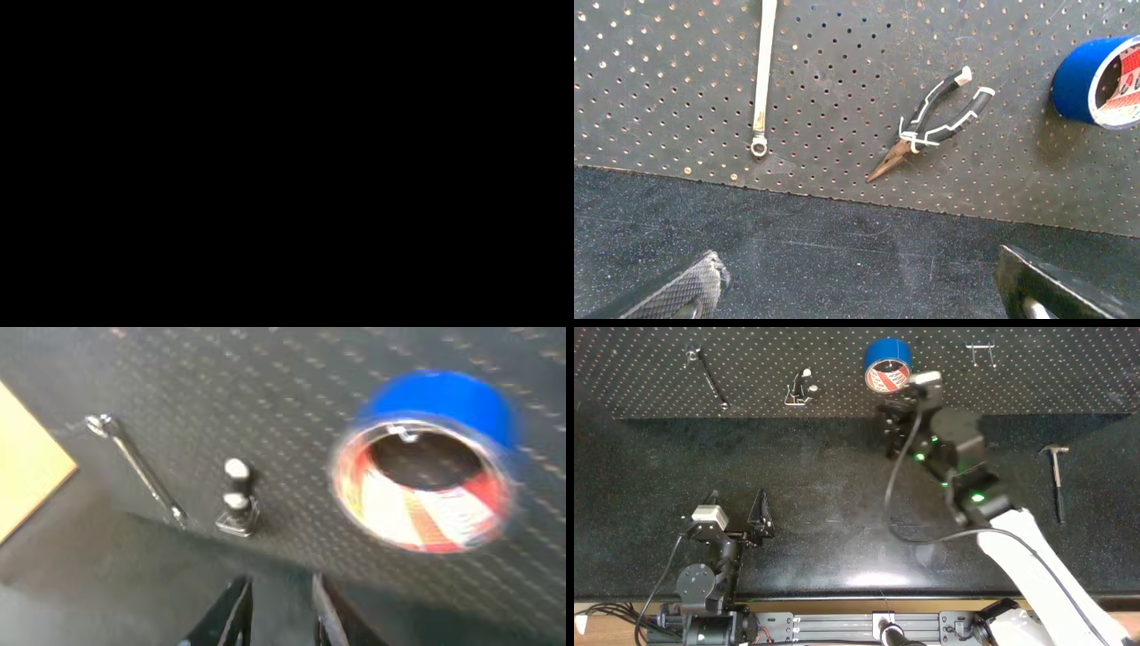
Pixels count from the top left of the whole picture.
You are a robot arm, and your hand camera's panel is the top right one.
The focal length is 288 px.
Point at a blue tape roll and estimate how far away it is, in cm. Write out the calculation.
Location: (1096, 80)
Edge pixels: (1095, 40), (1095, 124)
Apparent span = 124 - 40 = 84 px
Physical span ≈ 8.8 cm
Distance = focal length × physical span / apparent span = 288 × 8.8 / 84 = 30.2 cm
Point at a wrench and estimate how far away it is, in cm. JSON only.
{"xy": [762, 80], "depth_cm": 29.2}
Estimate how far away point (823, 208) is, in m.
0.34
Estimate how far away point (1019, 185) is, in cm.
37.6
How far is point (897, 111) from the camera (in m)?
0.32
